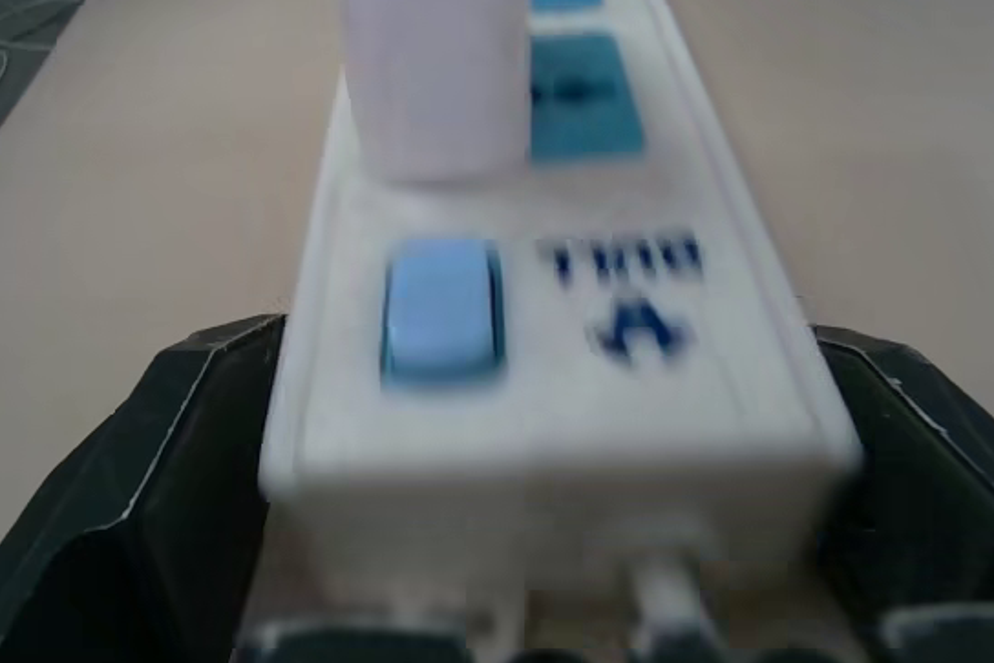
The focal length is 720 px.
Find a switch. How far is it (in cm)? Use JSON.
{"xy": [439, 309], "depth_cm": 7.6}
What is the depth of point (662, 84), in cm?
10.9
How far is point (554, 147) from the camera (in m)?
0.097
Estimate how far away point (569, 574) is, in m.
0.078
